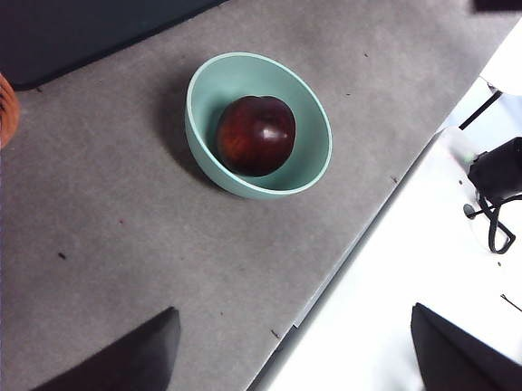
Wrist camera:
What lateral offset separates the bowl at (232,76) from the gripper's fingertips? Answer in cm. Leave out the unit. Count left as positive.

5

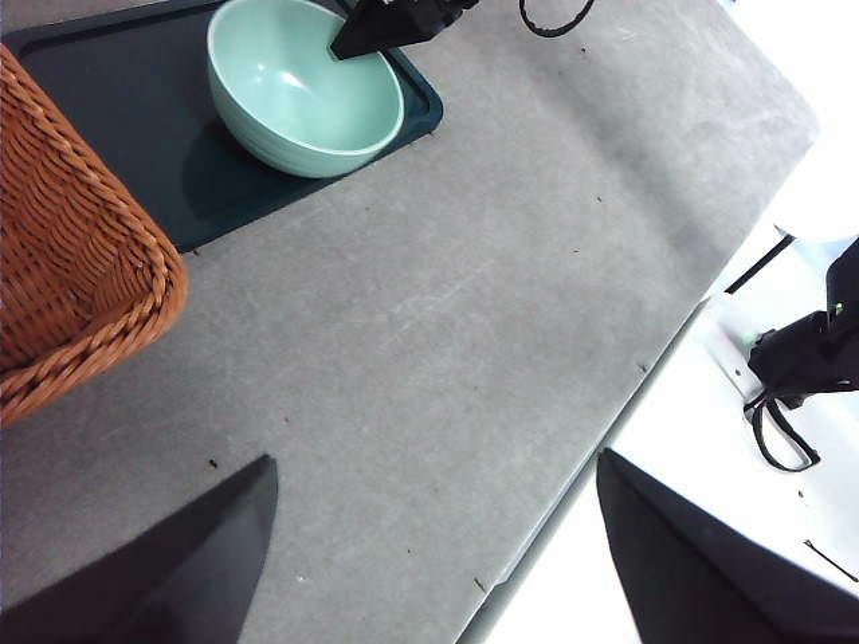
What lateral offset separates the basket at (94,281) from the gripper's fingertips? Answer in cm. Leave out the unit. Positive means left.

17

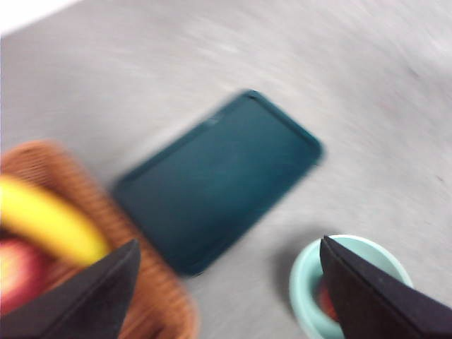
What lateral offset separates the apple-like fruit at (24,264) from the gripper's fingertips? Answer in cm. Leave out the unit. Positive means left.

20

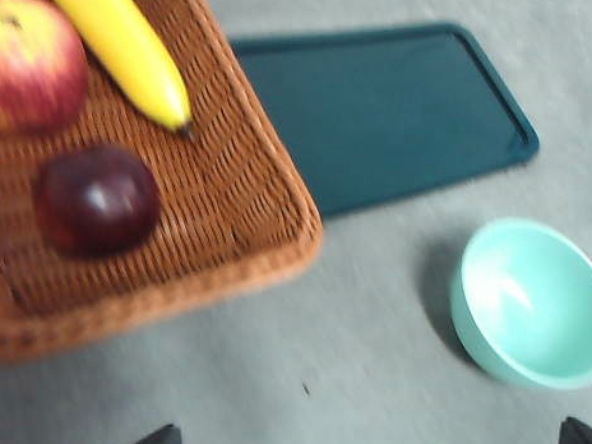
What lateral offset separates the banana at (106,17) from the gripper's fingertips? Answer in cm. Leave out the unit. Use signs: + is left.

16

